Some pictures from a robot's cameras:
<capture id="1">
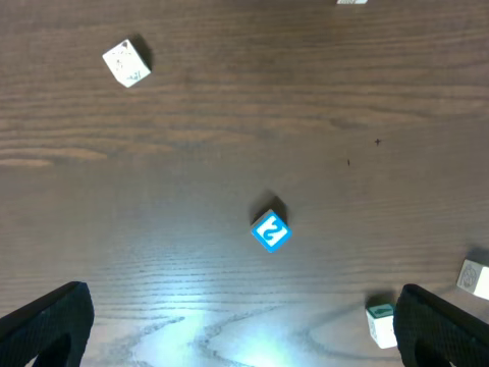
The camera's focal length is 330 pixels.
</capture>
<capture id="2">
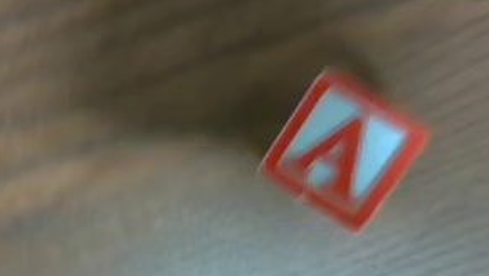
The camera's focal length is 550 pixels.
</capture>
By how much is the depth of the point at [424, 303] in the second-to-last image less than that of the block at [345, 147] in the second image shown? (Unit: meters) 0.058m
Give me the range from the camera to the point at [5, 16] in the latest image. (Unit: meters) roughly 0.175m
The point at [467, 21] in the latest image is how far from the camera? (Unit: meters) roughly 0.166m
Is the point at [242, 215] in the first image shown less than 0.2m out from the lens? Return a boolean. false
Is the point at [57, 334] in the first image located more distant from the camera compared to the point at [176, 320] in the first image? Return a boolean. false
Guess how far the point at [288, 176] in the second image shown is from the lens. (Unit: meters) roughly 0.140m
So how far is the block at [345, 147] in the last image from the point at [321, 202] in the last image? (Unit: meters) roughly 0.015m
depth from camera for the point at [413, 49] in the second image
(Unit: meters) roughly 0.167m
